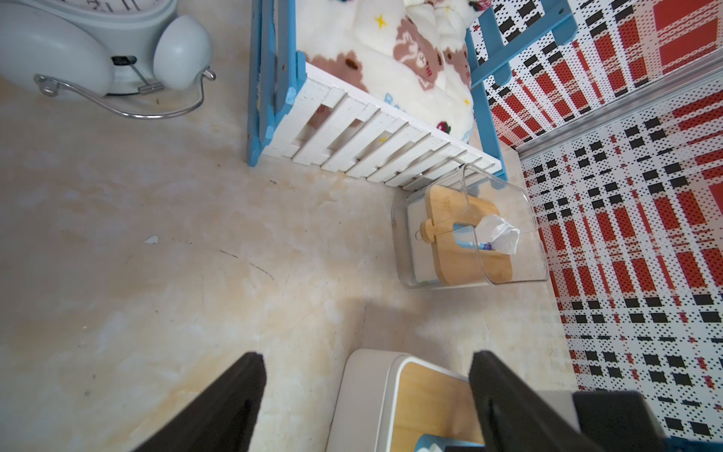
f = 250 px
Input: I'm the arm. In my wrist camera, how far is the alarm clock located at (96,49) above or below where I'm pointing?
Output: 10.5 cm up
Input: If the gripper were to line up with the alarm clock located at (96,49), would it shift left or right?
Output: left
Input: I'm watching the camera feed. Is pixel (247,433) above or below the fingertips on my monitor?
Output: below
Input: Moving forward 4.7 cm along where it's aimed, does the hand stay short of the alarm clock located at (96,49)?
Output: yes
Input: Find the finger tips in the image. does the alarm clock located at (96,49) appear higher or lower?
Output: higher
